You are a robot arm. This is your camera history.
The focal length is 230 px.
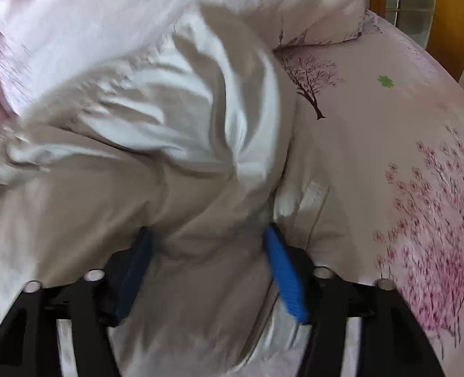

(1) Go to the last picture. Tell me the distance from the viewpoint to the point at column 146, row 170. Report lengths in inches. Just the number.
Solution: 4.6
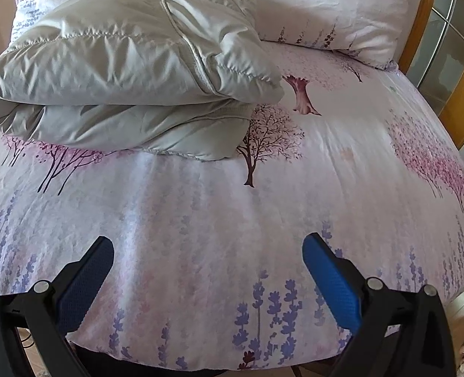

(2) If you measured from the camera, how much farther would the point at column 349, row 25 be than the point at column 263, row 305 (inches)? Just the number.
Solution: 7.1
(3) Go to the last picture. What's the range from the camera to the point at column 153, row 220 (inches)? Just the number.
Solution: 6.1
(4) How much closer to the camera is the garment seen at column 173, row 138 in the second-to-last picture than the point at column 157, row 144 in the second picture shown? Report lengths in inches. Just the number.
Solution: 2.3
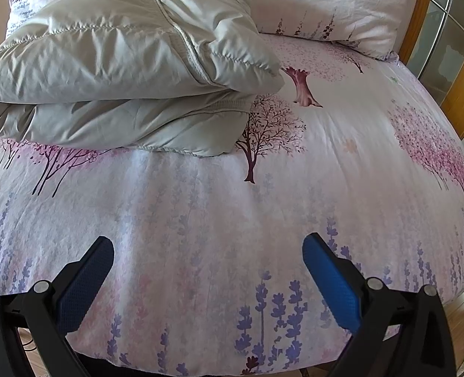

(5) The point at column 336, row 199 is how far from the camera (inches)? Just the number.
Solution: 7.0
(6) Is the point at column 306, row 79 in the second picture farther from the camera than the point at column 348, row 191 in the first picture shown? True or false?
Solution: True.
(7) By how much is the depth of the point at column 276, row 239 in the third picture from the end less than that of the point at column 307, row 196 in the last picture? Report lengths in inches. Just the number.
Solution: 3.0
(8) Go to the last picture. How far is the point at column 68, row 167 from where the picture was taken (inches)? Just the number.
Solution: 6.3
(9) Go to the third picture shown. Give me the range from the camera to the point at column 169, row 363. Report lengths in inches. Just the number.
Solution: 3.9
